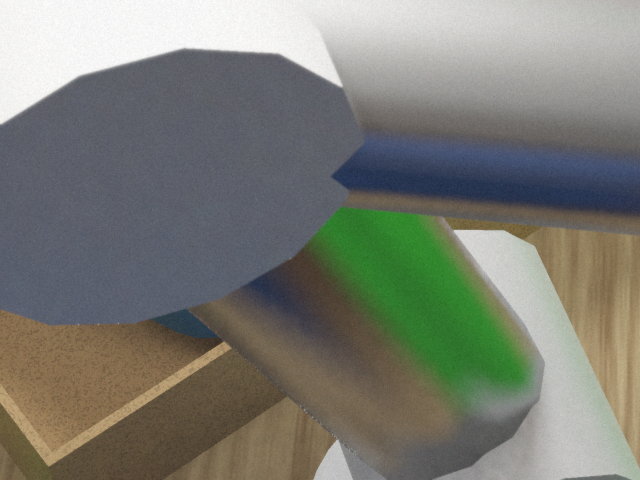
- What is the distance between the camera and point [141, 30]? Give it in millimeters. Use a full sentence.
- The z-distance from the camera to point [141, 30] is 400 mm.
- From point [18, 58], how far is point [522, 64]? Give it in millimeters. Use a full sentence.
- The real-world distance between point [18, 58] and point [522, 64] is approximately 124 mm.
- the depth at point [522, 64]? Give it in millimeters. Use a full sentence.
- The depth of point [522, 64] is 443 mm.
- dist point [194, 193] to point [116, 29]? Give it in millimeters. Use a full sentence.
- Point [194, 193] and point [116, 29] sit about 57 mm from each other.
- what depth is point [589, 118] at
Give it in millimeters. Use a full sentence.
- The camera sees point [589, 118] at a depth of 449 mm.
